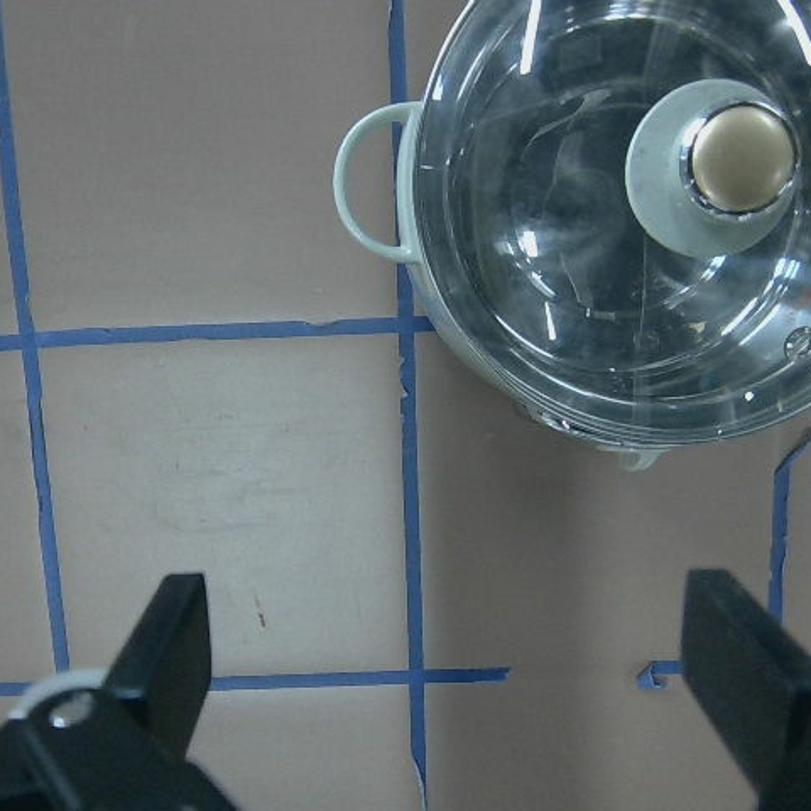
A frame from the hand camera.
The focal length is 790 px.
Give the distance from the end effector fingertips to the pot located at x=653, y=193. I need it in inches.
8.5 inches
